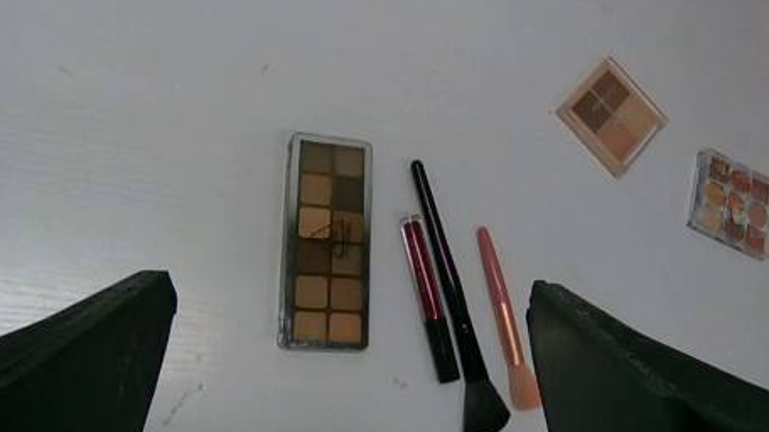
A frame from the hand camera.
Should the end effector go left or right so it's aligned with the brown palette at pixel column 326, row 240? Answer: left
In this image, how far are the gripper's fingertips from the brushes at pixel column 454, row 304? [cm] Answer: 27cm
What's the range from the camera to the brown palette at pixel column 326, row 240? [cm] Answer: 40cm
